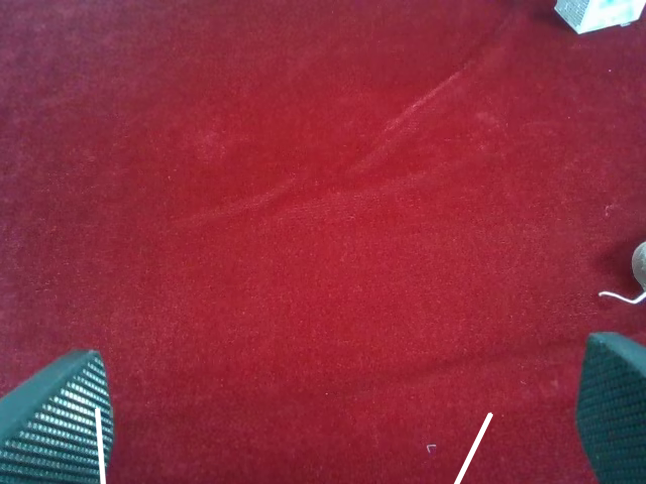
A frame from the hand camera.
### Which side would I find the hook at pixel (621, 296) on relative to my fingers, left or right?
right

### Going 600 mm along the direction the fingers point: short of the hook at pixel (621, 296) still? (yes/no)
no

